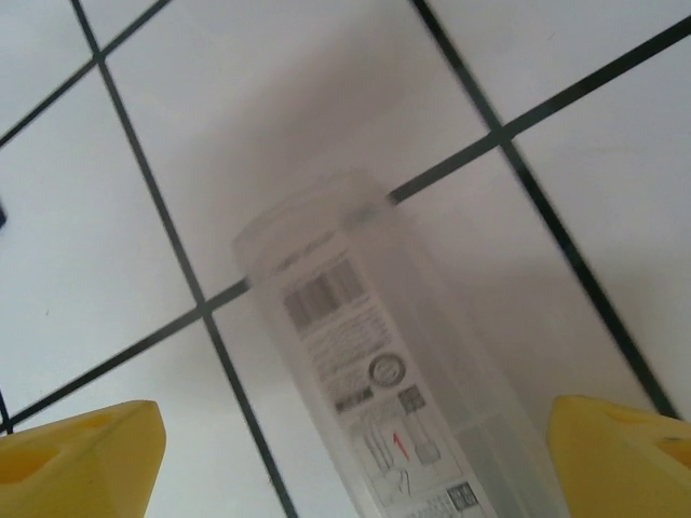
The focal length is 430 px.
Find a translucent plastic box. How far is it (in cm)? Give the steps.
Location: (428, 434)
Opposite edges: (311, 415), (472, 335)
Size in pixels = sqrt((472 - 311)**2 + (415 - 335)**2) = 180 px
True size ~ 5.0 cm
Depth = focal length * true size / size in pixels = 430 * 5.0 / 180 = 11.9 cm
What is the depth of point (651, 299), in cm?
9.6
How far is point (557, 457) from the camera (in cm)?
8.9
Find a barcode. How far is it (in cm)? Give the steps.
Location: (322, 296)
Opposite edges: (289, 315), (356, 275)
Size in pixels = sqrt((356 - 289)**2 + (315 - 275)**2) = 78 px
True size ~ 2.3 cm
Depth = focal length * true size / size in pixels = 430 * 2.3 / 78 = 12.7 cm
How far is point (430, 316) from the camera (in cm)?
11.2
